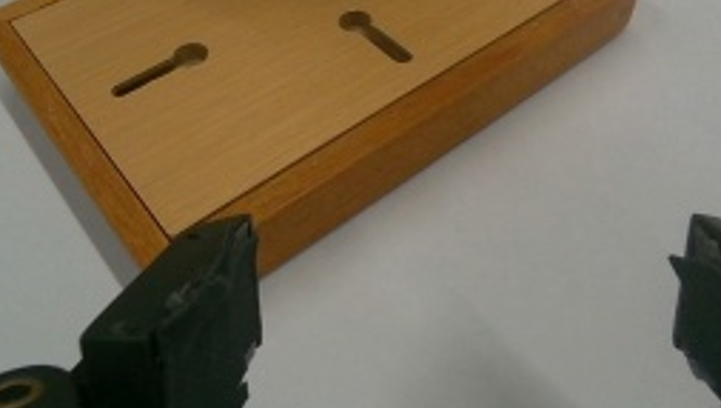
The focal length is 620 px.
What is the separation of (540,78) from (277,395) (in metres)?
0.117

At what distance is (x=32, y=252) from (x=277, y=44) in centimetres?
8.6

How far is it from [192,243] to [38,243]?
101mm

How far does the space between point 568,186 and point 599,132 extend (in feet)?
0.077

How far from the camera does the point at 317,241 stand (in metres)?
0.164

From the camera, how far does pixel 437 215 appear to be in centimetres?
16.6

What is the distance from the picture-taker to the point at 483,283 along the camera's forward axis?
6.03 inches

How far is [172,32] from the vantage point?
18.5cm

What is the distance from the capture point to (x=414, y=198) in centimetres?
17.0

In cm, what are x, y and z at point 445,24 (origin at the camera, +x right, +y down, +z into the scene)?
(2.5, -5.2, 17.9)

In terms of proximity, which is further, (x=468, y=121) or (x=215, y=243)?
(x=468, y=121)

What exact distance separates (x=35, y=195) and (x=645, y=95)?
182 millimetres

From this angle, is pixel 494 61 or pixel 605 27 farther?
pixel 605 27

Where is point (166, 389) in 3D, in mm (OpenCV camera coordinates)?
(-21, 20, 69)

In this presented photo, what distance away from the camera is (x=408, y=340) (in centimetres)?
14.6

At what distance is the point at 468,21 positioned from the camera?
17.9cm

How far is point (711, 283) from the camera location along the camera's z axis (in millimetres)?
82

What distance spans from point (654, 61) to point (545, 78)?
40mm

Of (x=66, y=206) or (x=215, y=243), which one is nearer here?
(x=215, y=243)

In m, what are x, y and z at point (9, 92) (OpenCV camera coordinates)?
(-0.111, -0.035, 0.208)

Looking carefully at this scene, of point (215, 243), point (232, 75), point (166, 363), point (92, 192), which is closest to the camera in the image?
point (166, 363)

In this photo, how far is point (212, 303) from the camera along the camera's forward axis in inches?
3.19

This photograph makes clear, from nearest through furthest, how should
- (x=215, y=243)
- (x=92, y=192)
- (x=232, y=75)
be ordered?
(x=215, y=243)
(x=92, y=192)
(x=232, y=75)
